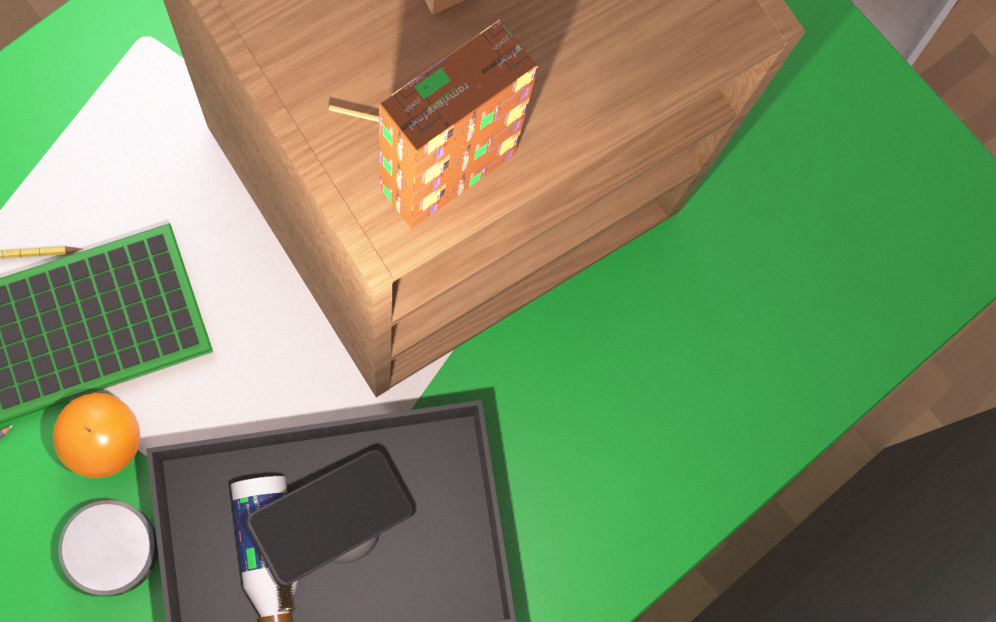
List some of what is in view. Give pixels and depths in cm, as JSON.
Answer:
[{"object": "box", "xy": [454, 123], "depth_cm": 88.4}]

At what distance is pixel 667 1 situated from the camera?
1.091 m

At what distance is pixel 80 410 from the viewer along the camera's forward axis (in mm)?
1424

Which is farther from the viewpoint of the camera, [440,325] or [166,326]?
[166,326]

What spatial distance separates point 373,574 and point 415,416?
0.156m

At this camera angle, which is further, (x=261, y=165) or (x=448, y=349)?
(x=448, y=349)

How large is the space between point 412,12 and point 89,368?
575 mm

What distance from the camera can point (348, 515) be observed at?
1410mm

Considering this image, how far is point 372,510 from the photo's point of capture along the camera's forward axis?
142.1 centimetres

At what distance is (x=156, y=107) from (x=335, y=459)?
38.6cm

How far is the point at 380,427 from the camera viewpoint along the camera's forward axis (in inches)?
58.53

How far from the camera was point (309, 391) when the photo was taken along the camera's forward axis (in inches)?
59.35

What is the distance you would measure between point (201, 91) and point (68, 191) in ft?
0.745

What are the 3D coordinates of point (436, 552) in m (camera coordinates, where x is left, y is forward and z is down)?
(0.057, 1.483, 0.224)

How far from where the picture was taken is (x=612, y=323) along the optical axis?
5.056ft

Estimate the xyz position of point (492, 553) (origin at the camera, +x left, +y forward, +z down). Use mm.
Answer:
(5, 1487, 225)

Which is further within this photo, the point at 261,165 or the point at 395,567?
the point at 395,567

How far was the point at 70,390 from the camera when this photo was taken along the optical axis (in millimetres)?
1478
